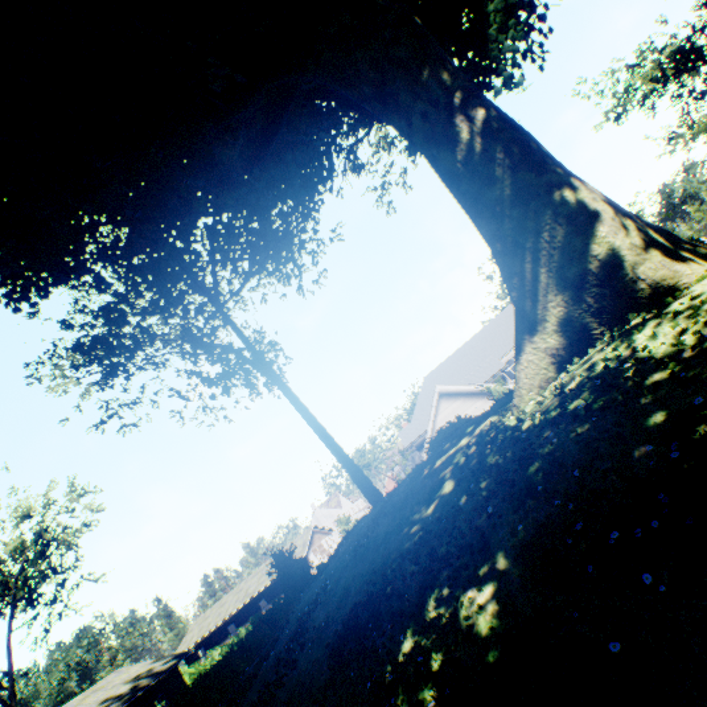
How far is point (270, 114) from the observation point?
1339cm

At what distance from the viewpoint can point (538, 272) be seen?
8292 mm

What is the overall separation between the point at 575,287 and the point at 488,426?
127 inches

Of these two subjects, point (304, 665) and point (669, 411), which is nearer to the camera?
point (669, 411)

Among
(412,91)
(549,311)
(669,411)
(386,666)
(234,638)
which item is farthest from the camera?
(234,638)

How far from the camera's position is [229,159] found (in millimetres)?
16140

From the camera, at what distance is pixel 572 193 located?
8.06 m

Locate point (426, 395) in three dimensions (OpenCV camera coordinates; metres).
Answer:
(8.20, 4.99, 48.84)

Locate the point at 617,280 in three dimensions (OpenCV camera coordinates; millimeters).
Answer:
(4479, -1208, 7595)

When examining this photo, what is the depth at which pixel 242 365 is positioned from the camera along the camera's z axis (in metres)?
22.6

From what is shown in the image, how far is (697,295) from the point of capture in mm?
6627

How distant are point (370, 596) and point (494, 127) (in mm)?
9388

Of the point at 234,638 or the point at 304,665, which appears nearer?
the point at 304,665

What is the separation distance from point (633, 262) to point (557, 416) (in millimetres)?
3041

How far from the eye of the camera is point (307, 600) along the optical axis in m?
12.8

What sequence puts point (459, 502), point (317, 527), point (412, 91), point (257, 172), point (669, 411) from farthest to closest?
point (317, 527)
point (257, 172)
point (412, 91)
point (459, 502)
point (669, 411)

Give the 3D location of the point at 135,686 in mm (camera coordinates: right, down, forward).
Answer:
(-13369, 20435, 23952)

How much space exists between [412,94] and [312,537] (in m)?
50.0

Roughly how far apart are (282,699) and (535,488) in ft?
22.4

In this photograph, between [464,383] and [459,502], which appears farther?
[464,383]

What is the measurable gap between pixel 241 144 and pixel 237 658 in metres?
23.0

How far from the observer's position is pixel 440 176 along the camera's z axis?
9417 millimetres

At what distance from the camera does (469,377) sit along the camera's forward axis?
3831 cm
